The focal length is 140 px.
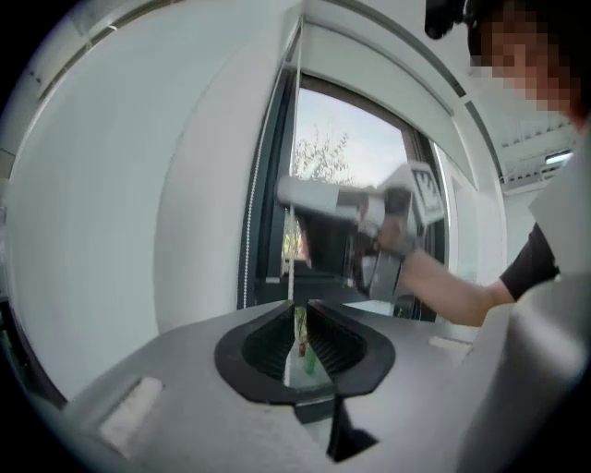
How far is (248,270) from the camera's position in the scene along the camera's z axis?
0.26 meters

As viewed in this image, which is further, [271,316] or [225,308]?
[225,308]

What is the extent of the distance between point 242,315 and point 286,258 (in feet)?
0.82

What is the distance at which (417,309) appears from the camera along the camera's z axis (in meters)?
0.48

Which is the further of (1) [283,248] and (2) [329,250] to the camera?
(1) [283,248]

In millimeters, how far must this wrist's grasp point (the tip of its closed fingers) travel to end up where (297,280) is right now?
224

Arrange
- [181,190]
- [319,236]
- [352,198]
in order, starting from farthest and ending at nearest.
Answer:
[181,190] → [319,236] → [352,198]

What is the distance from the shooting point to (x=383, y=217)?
123 mm

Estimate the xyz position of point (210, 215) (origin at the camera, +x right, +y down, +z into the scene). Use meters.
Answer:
(-0.167, -0.037, 0.245)

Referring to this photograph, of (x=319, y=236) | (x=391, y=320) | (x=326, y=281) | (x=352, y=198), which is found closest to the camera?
(x=391, y=320)

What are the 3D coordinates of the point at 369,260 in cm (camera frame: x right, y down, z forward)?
(7.2, 2.5, 12.5)

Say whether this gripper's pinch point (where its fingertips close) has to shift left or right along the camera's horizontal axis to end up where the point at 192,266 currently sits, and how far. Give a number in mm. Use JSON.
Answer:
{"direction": "left", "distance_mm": 210}

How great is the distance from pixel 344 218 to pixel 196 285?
288 millimetres

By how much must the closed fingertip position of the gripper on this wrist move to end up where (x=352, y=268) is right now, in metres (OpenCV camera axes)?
(0.057, -0.015, 0.042)

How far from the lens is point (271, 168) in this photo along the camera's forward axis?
311 mm

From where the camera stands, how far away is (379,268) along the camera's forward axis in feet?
0.40

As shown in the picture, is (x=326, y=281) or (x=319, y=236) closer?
(x=319, y=236)

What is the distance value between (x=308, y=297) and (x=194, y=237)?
0.957 feet

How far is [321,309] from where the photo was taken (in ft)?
0.30

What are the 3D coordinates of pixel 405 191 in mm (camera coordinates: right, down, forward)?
(104, -41, 109)

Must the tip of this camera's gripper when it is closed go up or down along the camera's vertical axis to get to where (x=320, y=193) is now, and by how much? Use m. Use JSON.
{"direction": "up", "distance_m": 0.090}

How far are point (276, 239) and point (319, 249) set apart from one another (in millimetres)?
175

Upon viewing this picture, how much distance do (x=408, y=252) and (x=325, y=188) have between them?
0.10 meters

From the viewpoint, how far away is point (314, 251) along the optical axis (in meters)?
0.16

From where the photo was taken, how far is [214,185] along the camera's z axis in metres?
0.25

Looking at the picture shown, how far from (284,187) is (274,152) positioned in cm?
25.7

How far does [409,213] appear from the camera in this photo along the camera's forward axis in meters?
0.11
